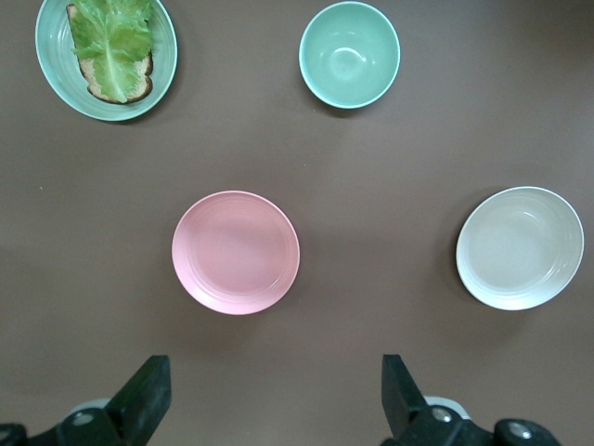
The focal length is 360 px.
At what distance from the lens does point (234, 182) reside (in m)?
0.561

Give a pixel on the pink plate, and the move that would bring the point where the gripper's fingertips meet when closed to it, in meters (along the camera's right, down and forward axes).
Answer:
(236, 252), offset (-0.092, -0.022, 0.417)

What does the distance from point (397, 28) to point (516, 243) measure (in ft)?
1.237

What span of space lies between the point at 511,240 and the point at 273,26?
489 mm

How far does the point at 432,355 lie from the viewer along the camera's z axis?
60.9 centimetres

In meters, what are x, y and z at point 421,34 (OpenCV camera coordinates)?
(0.177, -0.278, 0.517)

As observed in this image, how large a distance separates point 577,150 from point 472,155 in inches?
6.28

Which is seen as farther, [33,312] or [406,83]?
[33,312]

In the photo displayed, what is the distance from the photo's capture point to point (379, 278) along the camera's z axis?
1.921 ft

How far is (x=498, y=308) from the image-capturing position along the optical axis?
1.866ft

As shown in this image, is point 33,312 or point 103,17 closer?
point 103,17

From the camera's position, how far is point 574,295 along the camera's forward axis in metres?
0.586

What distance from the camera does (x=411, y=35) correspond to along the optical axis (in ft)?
1.698

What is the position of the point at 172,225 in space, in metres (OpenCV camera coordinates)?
(-0.204, -0.003, 0.575)

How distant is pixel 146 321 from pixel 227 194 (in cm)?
26.4

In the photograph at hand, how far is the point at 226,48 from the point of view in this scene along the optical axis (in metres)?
0.524

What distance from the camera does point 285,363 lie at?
61.6 cm

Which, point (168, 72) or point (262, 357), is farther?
point (262, 357)
